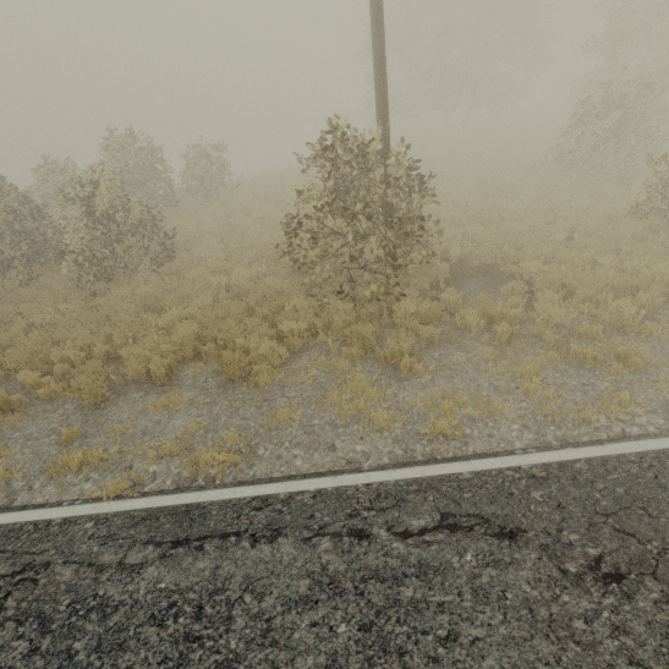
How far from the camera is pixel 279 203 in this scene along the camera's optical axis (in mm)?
17660

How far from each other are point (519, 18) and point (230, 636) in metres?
34.4

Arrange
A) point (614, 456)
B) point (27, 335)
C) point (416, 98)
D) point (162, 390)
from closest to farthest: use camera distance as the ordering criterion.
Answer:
point (614, 456), point (162, 390), point (27, 335), point (416, 98)

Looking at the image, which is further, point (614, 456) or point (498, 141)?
point (498, 141)

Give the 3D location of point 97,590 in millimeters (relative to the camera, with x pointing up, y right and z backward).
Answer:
(-2593, -2395, -4009)

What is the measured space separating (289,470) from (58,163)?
2006 centimetres

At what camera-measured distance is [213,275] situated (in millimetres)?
10971

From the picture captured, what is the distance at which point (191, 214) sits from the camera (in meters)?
17.7

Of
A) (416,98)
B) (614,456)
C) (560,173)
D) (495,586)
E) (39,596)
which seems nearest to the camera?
(495,586)

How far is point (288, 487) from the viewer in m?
4.80

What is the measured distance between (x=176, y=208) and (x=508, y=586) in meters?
20.0

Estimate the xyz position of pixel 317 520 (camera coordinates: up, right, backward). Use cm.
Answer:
(-208, -18, -433)

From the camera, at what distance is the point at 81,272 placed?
10850 mm

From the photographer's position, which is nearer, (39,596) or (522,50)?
(39,596)

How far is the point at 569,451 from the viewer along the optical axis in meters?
4.65

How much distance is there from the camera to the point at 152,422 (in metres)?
6.43

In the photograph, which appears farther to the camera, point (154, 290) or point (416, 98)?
point (416, 98)

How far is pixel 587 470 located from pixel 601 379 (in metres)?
2.02

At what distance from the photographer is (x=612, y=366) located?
229 inches

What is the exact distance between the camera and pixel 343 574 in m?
3.77

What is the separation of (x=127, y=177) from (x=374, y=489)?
17.4m

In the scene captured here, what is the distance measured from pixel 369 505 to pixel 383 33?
8220mm

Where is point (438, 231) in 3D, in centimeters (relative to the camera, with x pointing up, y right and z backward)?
(228, 233, -869)
